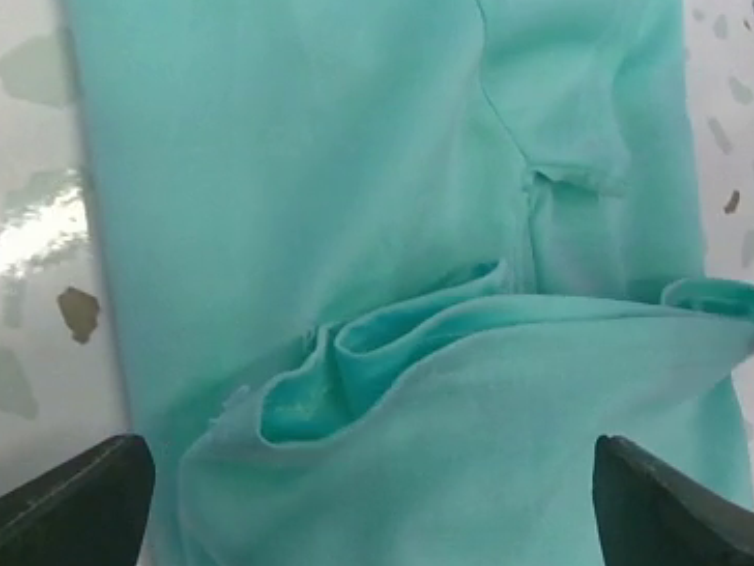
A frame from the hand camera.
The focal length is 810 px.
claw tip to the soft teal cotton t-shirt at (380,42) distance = 133 mm
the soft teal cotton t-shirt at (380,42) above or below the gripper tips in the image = above
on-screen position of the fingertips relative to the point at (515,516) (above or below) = above
